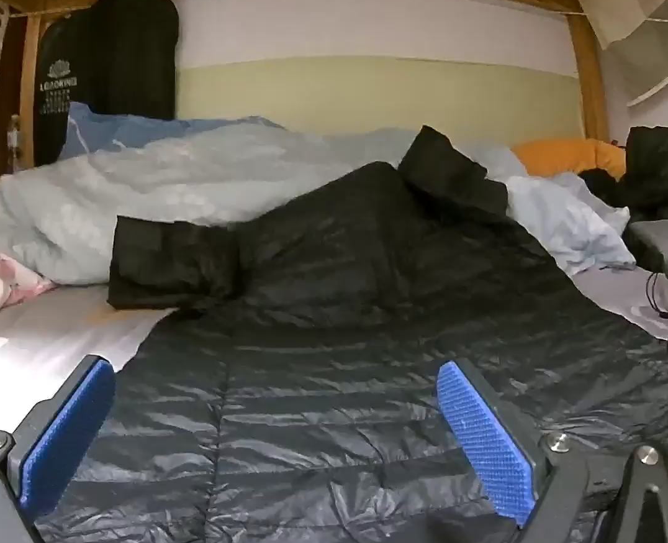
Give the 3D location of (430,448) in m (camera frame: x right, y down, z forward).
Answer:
(0.062, 0.107, 0.212)

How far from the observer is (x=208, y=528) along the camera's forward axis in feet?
0.465

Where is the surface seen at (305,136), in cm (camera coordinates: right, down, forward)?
(-6.3, -31.8, 86.3)

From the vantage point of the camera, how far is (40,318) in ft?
1.400

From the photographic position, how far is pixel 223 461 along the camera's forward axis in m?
0.194

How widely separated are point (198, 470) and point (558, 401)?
24.9 cm

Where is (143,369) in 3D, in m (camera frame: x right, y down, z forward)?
(-0.161, 0.088, 0.294)

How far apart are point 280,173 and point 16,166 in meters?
0.948

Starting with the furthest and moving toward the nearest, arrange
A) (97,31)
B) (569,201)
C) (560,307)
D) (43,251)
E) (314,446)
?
1. (97,31)
2. (569,201)
3. (43,251)
4. (560,307)
5. (314,446)

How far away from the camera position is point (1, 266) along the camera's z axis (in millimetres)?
480

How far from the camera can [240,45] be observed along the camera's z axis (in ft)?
3.242

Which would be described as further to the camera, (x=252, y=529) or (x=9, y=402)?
(x=9, y=402)

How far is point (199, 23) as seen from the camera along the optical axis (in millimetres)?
948

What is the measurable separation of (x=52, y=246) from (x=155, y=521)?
645 millimetres

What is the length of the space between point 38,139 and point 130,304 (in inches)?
35.96

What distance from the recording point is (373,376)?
12.06 inches

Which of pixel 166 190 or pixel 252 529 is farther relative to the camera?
pixel 166 190

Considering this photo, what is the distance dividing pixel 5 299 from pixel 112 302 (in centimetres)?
22.3

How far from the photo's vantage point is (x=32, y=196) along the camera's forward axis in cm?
58.6

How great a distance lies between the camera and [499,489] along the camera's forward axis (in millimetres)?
74

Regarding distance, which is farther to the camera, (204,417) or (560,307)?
(560,307)

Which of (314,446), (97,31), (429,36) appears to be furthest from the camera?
(429,36)

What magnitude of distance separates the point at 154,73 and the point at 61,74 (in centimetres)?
32.7
